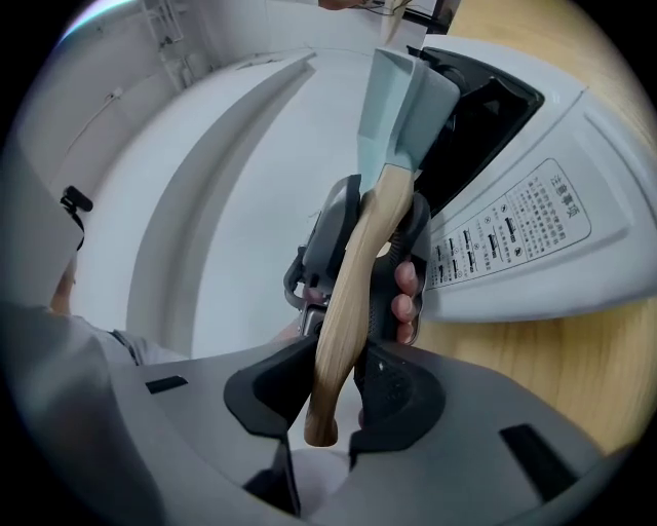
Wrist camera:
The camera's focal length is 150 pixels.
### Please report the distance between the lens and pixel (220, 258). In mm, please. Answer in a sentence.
Pixel (220, 258) has a depth from the camera of 435 mm.

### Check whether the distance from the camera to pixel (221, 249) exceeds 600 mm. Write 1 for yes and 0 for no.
0

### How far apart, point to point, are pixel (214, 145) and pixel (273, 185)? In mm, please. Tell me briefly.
Straight-line distance, pixel (214, 145) to pixel (273, 185): 368 mm.

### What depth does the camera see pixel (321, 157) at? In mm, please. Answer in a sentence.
Along the camera's viewing axis, pixel (321, 157) is 570 mm out.

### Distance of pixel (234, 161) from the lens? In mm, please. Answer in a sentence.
The camera's distance to pixel (234, 161) comes out to 552 mm.

